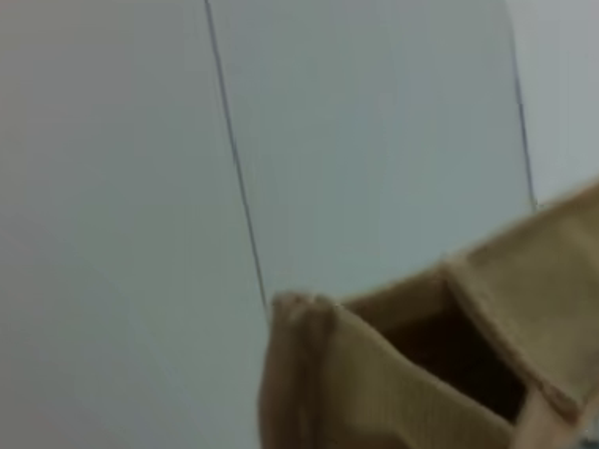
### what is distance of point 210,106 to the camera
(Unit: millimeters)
584 millimeters

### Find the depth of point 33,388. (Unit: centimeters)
48.2 centimeters

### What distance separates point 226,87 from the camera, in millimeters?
593 millimeters

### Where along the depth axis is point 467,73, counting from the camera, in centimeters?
86.0 centimeters

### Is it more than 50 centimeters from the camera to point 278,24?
yes

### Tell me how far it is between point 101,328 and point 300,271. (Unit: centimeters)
18.2 centimeters

